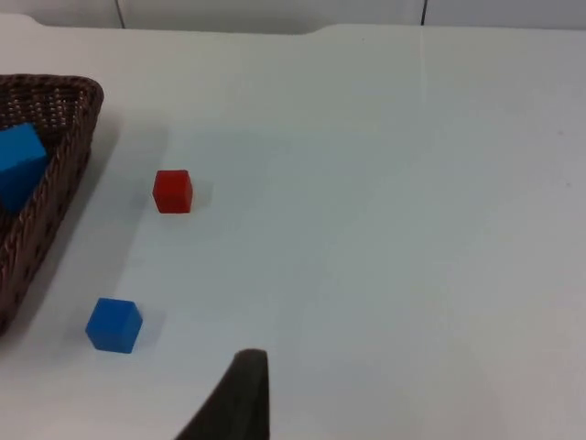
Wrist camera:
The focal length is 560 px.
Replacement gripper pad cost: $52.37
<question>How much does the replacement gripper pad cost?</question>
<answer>The replacement gripper pad costs $52.37.</answer>
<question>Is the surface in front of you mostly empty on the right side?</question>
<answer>Yes, it's mostly empty.</answer>
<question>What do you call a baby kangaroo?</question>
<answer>A baby kangaroo is called a joey.</answer>
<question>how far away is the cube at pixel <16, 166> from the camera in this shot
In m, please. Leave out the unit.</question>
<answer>0.475</answer>
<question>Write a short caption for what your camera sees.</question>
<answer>Colored blocks on a white table</answer>
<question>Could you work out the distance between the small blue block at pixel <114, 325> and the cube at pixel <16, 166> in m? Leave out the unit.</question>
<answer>0.172</answer>
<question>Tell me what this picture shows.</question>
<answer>A white tabletop holds a red block and a blue block, with a dark brown basket containing something blue at the left edge and a dark gripper part at the bottom.</answer>
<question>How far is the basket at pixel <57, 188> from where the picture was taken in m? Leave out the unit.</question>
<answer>0.463</answer>
